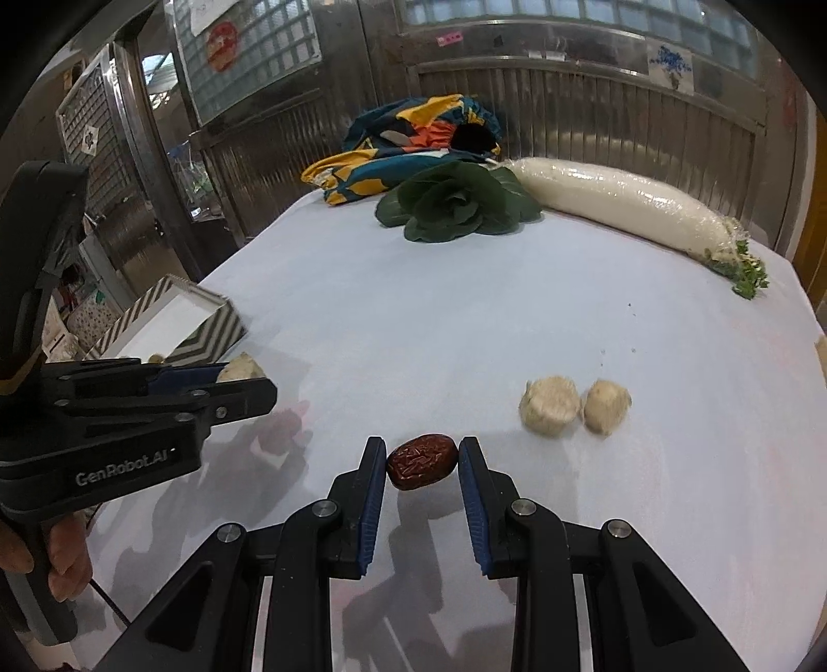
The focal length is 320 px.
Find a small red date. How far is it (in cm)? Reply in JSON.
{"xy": [423, 460], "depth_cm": 11.6}
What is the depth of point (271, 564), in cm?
6.3
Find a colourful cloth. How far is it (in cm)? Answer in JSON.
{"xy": [394, 141], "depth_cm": 46.3}
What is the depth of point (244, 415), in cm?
12.9
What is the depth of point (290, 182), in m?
0.748
